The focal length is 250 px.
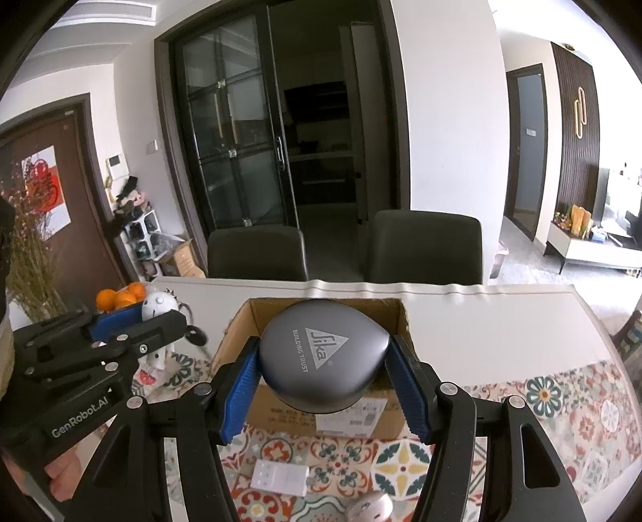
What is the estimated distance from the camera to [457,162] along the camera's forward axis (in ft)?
3.680

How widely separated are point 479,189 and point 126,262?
8.669ft

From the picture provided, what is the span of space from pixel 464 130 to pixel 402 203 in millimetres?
562

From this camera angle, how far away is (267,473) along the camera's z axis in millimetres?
237

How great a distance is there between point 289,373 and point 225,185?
5.752ft

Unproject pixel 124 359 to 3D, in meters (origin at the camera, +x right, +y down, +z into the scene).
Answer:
(-0.091, 0.043, 0.081)

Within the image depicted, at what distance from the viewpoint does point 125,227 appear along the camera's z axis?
5.115 feet

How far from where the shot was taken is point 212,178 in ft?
5.233

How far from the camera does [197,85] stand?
1224 millimetres

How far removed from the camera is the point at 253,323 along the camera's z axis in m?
0.382

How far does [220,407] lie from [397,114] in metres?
1.352

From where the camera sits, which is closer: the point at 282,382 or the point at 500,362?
the point at 282,382

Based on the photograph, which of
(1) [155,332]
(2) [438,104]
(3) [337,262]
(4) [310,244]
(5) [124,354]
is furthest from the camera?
(4) [310,244]

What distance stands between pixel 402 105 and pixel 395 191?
55.0cm

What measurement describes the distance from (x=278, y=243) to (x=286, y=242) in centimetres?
2.5

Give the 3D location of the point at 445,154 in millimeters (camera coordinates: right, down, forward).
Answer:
(657, -579, 1120)

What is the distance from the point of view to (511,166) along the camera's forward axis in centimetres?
251.4

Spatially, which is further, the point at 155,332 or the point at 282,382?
the point at 155,332

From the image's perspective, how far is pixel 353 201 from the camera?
3.276 m

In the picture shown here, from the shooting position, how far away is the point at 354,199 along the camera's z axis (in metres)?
3.256

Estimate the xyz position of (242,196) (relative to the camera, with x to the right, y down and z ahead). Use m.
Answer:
(-0.549, -0.452, 1.635)

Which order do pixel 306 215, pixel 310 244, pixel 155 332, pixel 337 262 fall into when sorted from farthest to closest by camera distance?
pixel 306 215 > pixel 310 244 > pixel 337 262 > pixel 155 332

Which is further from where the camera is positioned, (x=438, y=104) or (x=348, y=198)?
(x=348, y=198)
